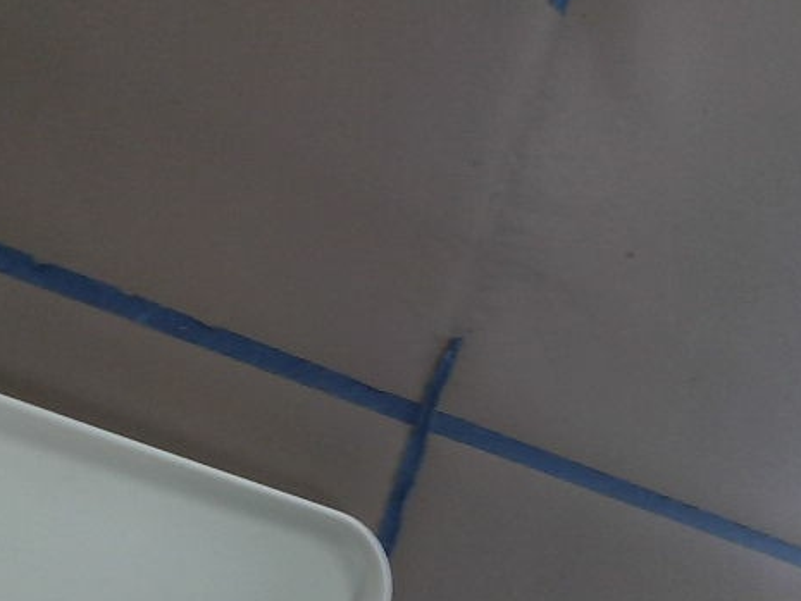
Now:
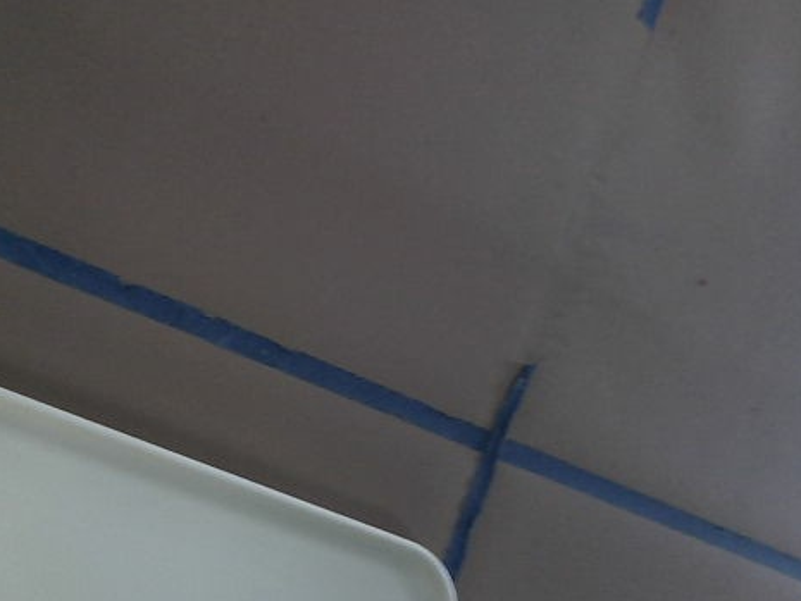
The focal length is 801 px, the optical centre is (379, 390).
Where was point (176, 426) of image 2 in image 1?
[96, 402]
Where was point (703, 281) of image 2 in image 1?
[631, 253]
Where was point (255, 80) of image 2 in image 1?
[166, 67]
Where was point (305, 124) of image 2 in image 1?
[218, 108]
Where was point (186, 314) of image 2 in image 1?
[103, 292]
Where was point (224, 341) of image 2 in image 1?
[143, 318]
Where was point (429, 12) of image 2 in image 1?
[338, 0]
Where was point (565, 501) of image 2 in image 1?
[502, 473]
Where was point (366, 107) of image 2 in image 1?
[278, 91]
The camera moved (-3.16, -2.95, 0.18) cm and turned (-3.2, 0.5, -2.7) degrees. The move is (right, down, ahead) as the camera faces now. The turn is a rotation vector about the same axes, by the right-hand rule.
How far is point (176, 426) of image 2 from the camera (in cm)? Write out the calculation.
Same point in image 1: (96, 402)
Lens distortion: small
Corrected for the turn = (96, 402) rotated by (3.2, -0.5, 2.7) degrees = (89, 344)
Shift in x = 89 − 176 = -87 px
Pixels from centre = 89 − 379 = -290 px
Depth = (focal length × move right − pixels from centre × move ahead) ÷ shift = (801 × (-3.16) − (-290) × 0.18) ÷ (-87) = (-2531.16 − (-52.2)) ÷ (-87) = -2478.96 ÷ (-87) = 28.5 cm
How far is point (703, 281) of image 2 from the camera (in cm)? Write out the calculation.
Same point in image 1: (631, 253)
Lens distortion: small
Corrected for the turn = (631, 253) rotated by (3.2, -0.5, 2.7) degrees = (633, 219)
Shift in x = 633 − 703 = -70 px
Pixels from centre = 633 − 379 = 254 px
Depth = (focal length × move right − pixels from centre × move ahead) ÷ shift = (801 × (-3.16) − 254 × 0.18) ÷ (-70) = (-2531.16 − 45.72) ÷ (-70) = -2576.88 ÷ (-70) = 36.8 cm
